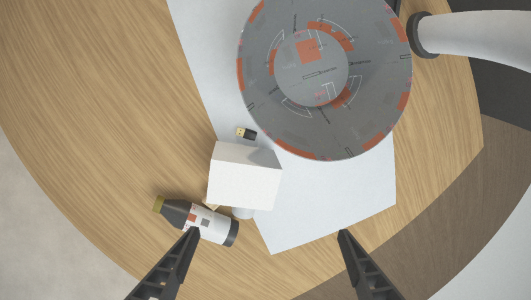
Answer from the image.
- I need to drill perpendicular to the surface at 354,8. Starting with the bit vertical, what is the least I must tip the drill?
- About 61 deg.
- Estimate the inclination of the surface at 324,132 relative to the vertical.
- About 30 deg.
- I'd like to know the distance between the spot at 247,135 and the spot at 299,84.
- About 107 mm.
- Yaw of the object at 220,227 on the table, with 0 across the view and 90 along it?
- About 29 deg.
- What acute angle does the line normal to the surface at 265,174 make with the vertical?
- About 0 deg.
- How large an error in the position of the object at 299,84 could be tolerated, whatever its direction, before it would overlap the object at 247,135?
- About 56 mm.
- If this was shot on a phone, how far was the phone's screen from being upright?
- About 69 deg.
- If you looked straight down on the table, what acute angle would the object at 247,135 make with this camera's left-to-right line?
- About 19 deg.
